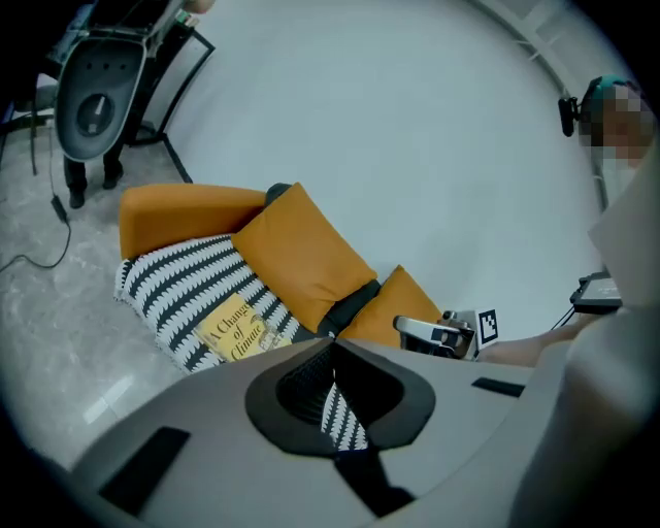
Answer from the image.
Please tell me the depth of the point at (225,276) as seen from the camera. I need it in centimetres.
That's 44.5 centimetres.
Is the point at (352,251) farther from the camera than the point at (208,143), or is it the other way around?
The more distant is the point at (208,143).
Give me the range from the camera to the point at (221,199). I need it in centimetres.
43.1 centimetres from the camera.
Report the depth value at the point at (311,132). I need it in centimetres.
I'd say 63.1 centimetres.
